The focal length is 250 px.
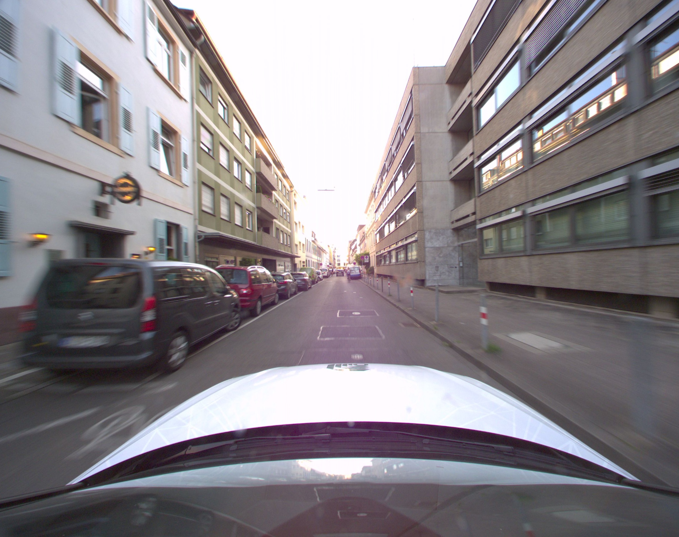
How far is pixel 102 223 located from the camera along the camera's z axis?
713cm

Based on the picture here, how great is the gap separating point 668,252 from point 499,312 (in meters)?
3.49

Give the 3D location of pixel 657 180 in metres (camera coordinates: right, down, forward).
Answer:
(6.58, -1.80, 5.34)

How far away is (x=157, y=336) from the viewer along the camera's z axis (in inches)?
145

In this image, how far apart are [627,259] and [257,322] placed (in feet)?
32.1

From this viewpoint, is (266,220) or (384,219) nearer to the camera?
(266,220)

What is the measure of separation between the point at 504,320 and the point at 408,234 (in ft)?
41.6

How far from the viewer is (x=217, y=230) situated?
13768 mm

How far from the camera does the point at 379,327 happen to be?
681 centimetres

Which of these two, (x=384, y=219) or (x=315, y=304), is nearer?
(x=315, y=304)

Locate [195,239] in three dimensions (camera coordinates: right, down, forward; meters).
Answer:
(-6.82, -1.26, 11.61)

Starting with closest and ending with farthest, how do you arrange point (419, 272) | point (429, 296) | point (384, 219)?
point (429, 296), point (419, 272), point (384, 219)

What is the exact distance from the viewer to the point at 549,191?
827cm

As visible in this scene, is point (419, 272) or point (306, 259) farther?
point (306, 259)

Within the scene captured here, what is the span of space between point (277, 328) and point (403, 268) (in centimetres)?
1502

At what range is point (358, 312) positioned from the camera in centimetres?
904

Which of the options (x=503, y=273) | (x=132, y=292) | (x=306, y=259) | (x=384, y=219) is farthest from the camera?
(x=306, y=259)

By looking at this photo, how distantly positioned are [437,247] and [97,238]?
15.5m

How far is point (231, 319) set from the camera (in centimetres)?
685

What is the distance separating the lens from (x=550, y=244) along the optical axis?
846 centimetres

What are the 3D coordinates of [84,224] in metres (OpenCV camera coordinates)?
(-6.57, -1.06, 6.43)

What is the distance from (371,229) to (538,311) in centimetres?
3566

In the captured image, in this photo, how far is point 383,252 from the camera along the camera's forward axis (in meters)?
29.8
